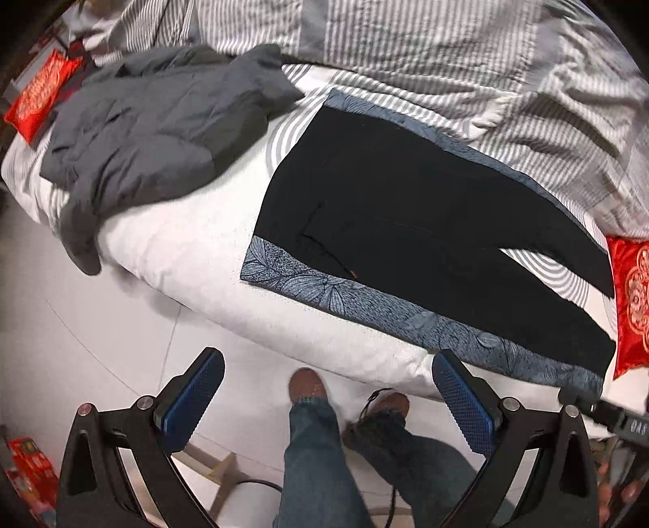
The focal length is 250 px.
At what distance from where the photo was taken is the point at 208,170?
30.5 cm

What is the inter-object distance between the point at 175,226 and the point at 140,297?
0.692m

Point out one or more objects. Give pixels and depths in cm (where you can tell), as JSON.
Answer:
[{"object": "grey jacket", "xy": [155, 125], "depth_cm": 28.2}, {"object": "striped duvet", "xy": [425, 52]}]

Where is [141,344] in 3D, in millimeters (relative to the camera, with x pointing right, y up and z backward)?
(-710, -276, -755)

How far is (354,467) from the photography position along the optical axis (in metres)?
0.680

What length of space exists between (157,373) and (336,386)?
2.190 ft

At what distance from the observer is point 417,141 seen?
35.3 cm

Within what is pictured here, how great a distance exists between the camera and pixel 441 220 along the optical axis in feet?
1.053

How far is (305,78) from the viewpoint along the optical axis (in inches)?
15.34

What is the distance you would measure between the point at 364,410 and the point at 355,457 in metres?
0.202

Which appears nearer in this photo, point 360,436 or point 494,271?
point 494,271

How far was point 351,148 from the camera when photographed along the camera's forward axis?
1.109ft

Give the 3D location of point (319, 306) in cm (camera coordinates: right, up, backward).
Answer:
(-0.7, -4.0, -29.5)

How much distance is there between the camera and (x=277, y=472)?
0.709 meters

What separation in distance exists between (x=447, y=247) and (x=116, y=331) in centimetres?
116.3

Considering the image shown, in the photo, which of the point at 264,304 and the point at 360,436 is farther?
the point at 360,436

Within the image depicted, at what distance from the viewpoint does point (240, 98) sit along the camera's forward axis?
11.27 inches
